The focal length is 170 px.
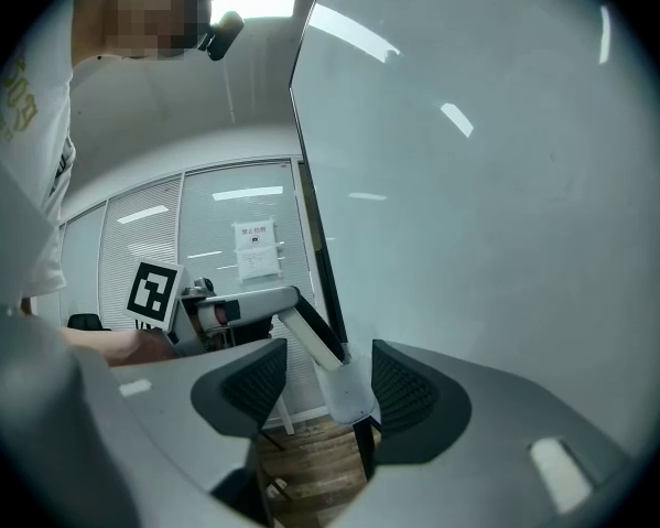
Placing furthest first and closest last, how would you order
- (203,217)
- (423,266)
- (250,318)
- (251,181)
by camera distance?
(251,181), (203,217), (250,318), (423,266)

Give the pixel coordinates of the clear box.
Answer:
[350, 396]

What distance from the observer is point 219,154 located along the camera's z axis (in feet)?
4.228

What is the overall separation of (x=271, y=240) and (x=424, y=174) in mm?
1293

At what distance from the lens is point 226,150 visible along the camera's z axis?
131.2 centimetres

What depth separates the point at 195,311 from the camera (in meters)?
0.137

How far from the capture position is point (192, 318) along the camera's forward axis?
0.135 metres

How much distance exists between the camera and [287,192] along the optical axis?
55.07 inches

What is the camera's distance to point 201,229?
1.146m

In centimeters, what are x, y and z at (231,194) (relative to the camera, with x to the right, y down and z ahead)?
(-85.0, -60.4, 126.6)

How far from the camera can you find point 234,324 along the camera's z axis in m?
0.144

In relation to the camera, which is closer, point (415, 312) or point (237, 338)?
point (415, 312)

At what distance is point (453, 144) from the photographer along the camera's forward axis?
7.7 cm

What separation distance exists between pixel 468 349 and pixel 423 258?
7.5 cm

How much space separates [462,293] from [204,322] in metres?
0.222

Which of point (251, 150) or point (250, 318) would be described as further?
point (251, 150)

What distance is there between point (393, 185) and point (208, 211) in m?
1.551

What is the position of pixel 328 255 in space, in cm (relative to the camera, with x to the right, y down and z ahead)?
(-0.2, -1.5, 29.0)
